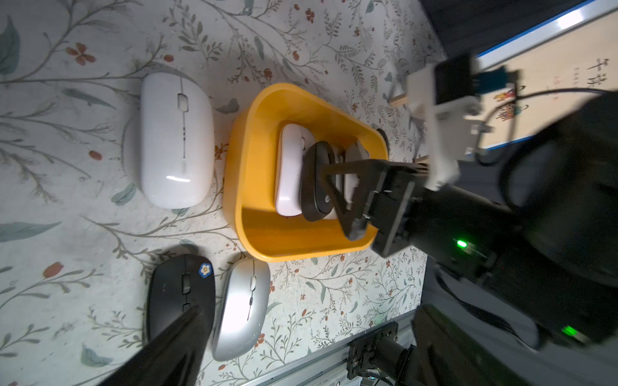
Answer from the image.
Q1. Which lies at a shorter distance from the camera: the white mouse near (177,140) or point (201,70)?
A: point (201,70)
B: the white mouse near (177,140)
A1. B

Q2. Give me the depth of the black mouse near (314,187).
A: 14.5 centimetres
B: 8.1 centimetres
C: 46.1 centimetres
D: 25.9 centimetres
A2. D

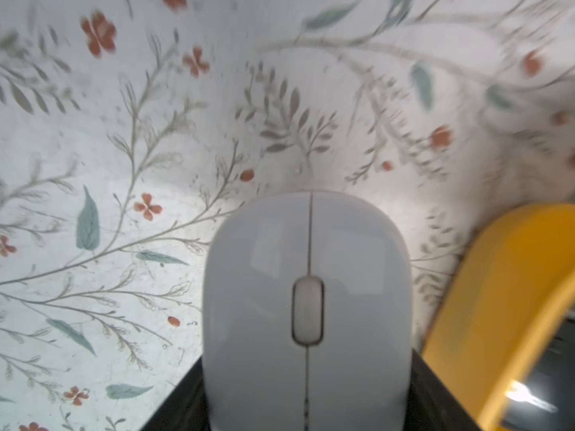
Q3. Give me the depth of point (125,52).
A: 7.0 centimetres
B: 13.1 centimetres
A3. B

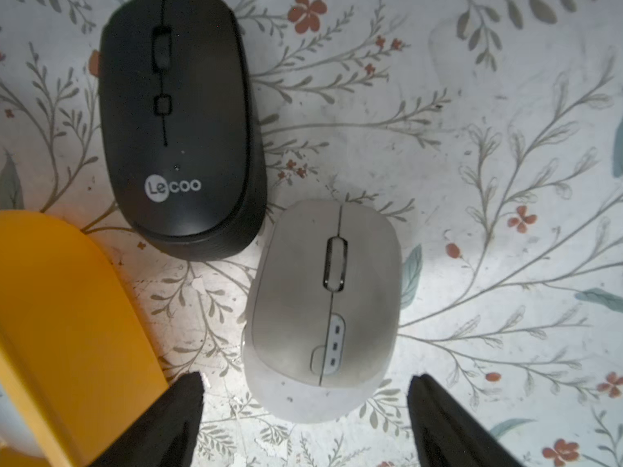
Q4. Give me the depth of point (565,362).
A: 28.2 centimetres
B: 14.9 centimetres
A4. B

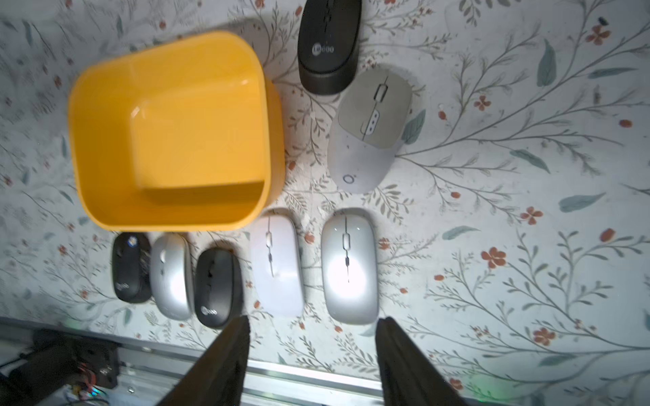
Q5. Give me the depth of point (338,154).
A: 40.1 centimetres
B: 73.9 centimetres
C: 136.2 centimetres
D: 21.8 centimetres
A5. D

